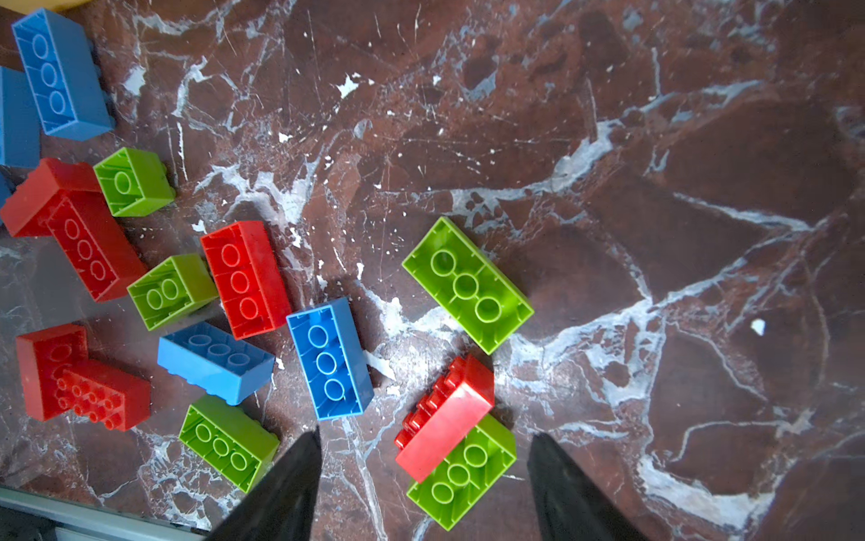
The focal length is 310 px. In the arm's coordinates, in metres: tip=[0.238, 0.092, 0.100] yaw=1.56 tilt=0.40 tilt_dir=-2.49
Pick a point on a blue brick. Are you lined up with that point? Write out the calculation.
Blue brick: at (322, 329)
Where the gripper would land: (457, 337)
Error right in the picture ≈ -0.080 m
Error up in the picture ≈ 0.003 m
Picture right, in the arm's axes = (cos(yaw), sin(yaw)) = (cos(1.56), sin(1.56)) = (0.011, 1.000)
Picture up, in the arm's axes = (-sin(yaw), cos(yaw)) = (-1.000, 0.011)
Move = error right * picture right + error up * picture up = -0.080 * (0.011, 1.000) + 0.003 * (-1.000, 0.011) = (-0.004, -0.080) m
New position = tip + move = (0.238, 0.092) + (-0.004, -0.080) = (0.234, 0.012) m
Length of the move = sqrt((-0.004)^2 + (-0.080)^2) = 0.080 m
Lined up (within 0.02 m)? 0.080 >= 0.02, so no
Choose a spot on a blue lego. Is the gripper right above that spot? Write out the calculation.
Blue lego: at (73, 75)
Where the gripper would land: (457, 337)
Error right in the picture ≈ -0.244 m
Error up in the picture ≈ 0.150 m
Picture right, in the arm's axes = (cos(yaw), sin(yaw)) = (cos(1.56), sin(1.56)) = (0.011, 1.000)
Picture up, in the arm's axes = (-sin(yaw), cos(yaw)) = (-1.000, 0.011)
Move = error right * picture right + error up * picture up = -0.244 * (0.011, 1.000) + 0.150 * (-1.000, 0.011) = (-0.153, -0.242) m
New position = tip + move = (0.238, 0.092) + (-0.153, -0.242) = (0.085, -0.150) m
Length of the move = sqrt((-0.153)^2 + (-0.242)^2) = 0.286 m
Lined up (within 0.02 m)? 0.286 >= 0.02, so no
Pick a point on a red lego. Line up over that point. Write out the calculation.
Red lego: at (448, 412)
Where the gripper would land: (457, 337)
Error right in the picture ≈ 0.000 m
Error up in the picture ≈ -0.027 m
Picture right, in the arm's axes = (cos(yaw), sin(yaw)) = (cos(1.56), sin(1.56)) = (0.011, 1.000)
Picture up, in the arm's axes = (-sin(yaw), cos(yaw)) = (-1.000, 0.011)
Move = error right * picture right + error up * picture up = 0.000 * (0.011, 1.000) + (-0.027) * (-1.000, 0.011) = (0.027, 0.000) m
New position = tip + move = (0.238, 0.092) + (0.027, 0.000) = (0.265, 0.092) m
Length of the move = sqrt(0.027^2 + 0.000^2) = 0.027 m
Lined up before moving (within 0.02 m)? 0.027 >= 0.02, so no
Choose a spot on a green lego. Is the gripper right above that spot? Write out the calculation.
Green lego: at (446, 263)
Where the gripper would land: (457, 337)
Error right in the picture ≈ -0.004 m
Error up in the picture ≈ 0.043 m
Picture right, in the arm's axes = (cos(yaw), sin(yaw)) = (cos(1.56), sin(1.56)) = (0.011, 1.000)
Picture up, in the arm's axes = (-sin(yaw), cos(yaw)) = (-1.000, 0.011)
Move = error right * picture right + error up * picture up = -0.004 * (0.011, 1.000) + 0.043 * (-1.000, 0.011) = (-0.043, -0.004) m
New position = tip + move = (0.238, 0.092) + (-0.043, -0.004) = (0.195, 0.088) m
Length of the move = sqrt((-0.043)^2 + (-0.004)^2) = 0.043 m
Lined up (within 0.02 m)? 0.043 >= 0.02, so no
